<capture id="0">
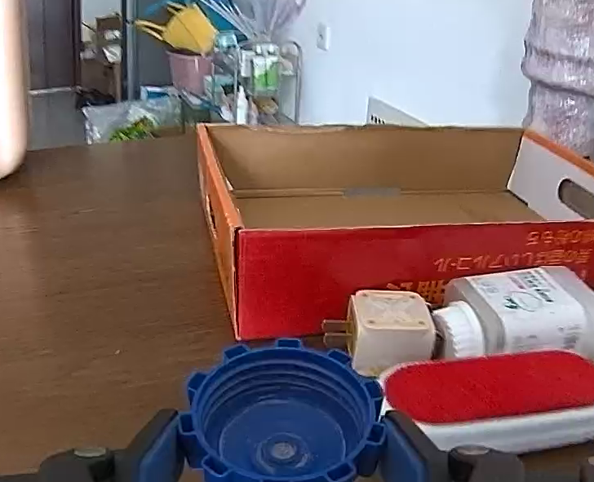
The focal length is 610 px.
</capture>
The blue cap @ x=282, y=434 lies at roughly 5.8 inches from the camera.
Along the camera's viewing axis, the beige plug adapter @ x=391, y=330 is 12.5 inches out.
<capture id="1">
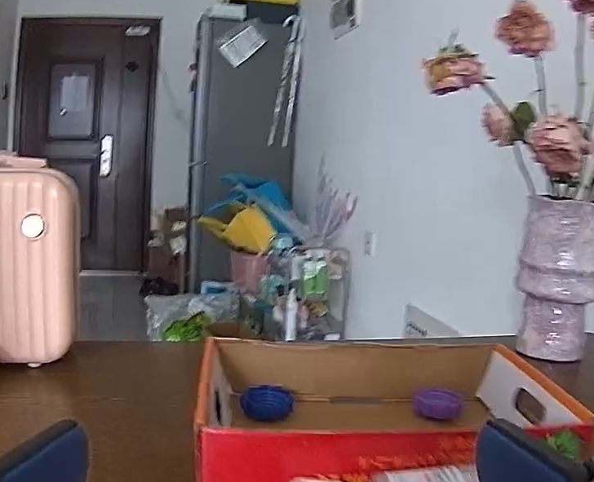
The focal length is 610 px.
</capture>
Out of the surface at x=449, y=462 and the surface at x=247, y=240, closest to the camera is the surface at x=449, y=462.
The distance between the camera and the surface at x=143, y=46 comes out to 187.1 inches.
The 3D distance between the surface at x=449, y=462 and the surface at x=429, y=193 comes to 56.0 inches.
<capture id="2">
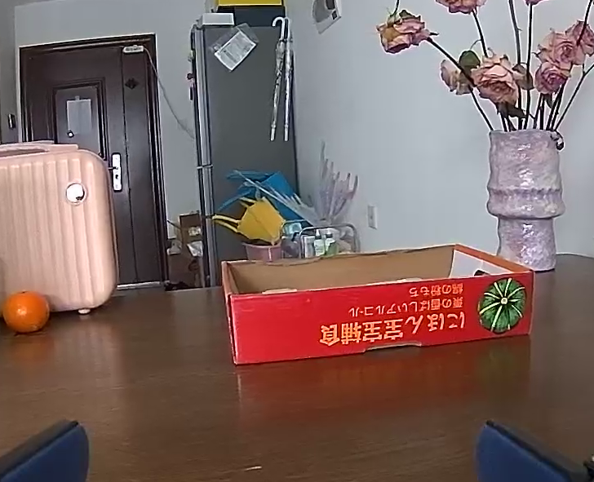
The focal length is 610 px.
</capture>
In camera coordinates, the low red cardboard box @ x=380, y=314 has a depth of 23.7 inches.
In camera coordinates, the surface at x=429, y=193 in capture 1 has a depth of 70.8 inches.
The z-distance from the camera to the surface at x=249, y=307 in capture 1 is 113.3 inches.
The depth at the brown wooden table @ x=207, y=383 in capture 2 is 21.4 inches.
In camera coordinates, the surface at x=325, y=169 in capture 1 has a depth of 111.9 inches.
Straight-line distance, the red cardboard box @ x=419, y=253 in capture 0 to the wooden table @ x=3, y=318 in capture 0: 10.3 inches.
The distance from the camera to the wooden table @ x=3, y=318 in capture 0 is 13.9 inches.
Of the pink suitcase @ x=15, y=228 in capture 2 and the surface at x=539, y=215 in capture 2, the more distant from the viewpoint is the surface at x=539, y=215 in capture 2.
